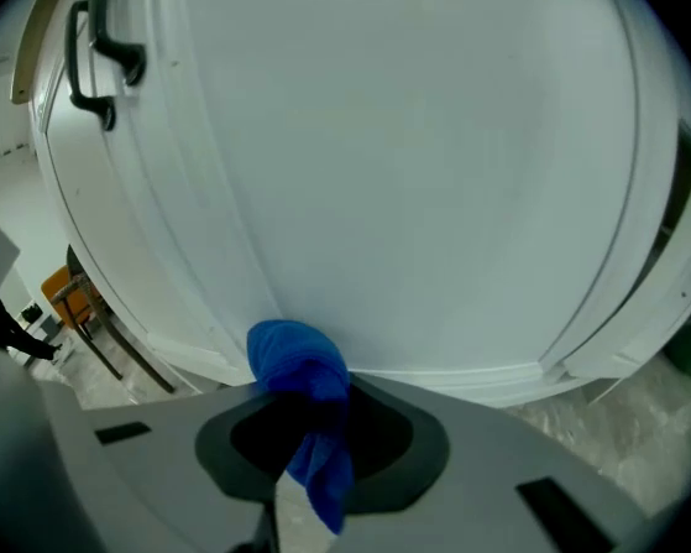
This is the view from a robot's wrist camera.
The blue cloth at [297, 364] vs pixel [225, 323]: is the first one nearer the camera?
yes
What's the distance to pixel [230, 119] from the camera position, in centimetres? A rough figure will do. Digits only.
5
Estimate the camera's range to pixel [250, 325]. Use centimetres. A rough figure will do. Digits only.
12
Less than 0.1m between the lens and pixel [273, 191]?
yes
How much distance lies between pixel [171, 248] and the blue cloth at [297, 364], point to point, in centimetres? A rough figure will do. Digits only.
10
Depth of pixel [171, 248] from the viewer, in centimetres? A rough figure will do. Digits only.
9
